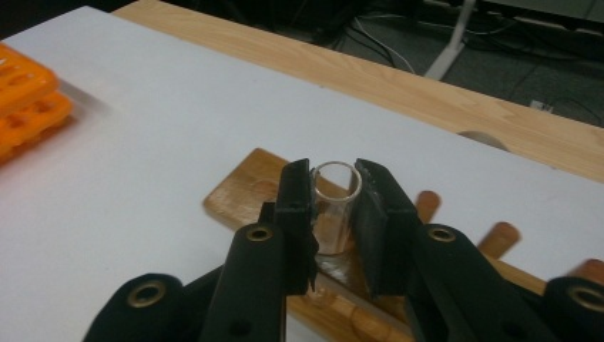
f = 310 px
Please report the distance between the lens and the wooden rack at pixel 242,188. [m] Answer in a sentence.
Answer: The wooden rack at pixel 242,188 appears at a camera distance of 0.120 meters.
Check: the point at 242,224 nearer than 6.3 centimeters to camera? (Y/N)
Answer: N
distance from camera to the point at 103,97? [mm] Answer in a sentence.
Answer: The distance between the lens and the point at 103,97 is 305 millimeters.
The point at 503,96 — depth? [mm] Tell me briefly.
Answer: The point at 503,96 sits 1273 millimeters from the camera.
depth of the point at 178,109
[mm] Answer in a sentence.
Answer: The z-distance from the camera to the point at 178,109 is 289 millimeters.
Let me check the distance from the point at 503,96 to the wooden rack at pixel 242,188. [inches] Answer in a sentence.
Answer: In the real scene, the point at 503,96 and the wooden rack at pixel 242,188 are separated by 57.9 inches, point to point.
